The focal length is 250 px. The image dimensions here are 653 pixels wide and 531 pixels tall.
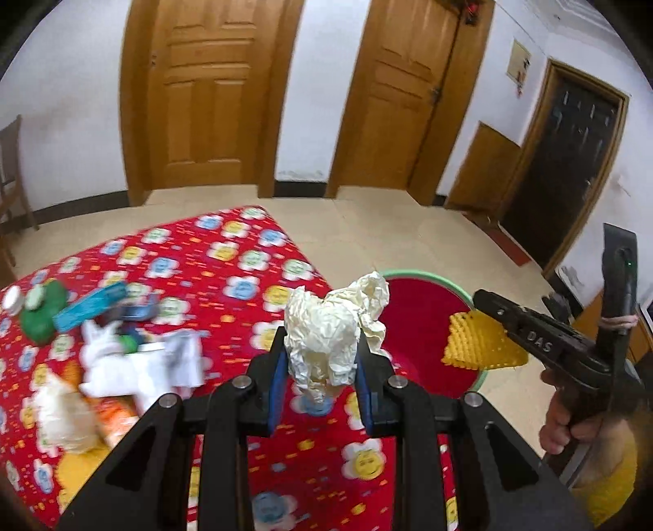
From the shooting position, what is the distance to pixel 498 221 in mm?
2161

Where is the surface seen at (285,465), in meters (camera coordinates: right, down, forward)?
(-0.029, 0.151, 0.150)

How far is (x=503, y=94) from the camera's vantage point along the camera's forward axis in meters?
1.288

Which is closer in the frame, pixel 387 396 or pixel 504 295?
pixel 387 396

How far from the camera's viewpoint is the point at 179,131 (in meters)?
1.225

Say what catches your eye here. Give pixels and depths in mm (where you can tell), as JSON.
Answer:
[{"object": "crumpled cream paper ball", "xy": [330, 330], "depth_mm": 101}, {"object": "red bucket", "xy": [415, 318], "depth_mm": 451}, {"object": "red tablecloth", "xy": [228, 262], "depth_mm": 303}, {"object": "green lid", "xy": [40, 314]}, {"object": "teal box", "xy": [89, 305]}]

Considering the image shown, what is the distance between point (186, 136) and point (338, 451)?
1.729 m

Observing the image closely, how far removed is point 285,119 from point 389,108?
0.843 m

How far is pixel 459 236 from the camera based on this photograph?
1745mm

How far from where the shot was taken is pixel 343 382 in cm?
9.9

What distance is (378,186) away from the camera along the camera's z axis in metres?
2.033

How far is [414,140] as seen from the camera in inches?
70.64

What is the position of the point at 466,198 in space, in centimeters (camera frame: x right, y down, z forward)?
(135.9, -68.0, 204.3)

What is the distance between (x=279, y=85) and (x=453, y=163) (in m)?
1.476

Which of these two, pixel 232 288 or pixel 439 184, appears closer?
pixel 232 288

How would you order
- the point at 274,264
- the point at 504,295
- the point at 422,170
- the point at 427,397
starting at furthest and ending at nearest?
the point at 422,170 > the point at 504,295 > the point at 274,264 > the point at 427,397

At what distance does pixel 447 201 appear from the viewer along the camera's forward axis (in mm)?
2033

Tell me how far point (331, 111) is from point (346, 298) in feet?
4.874
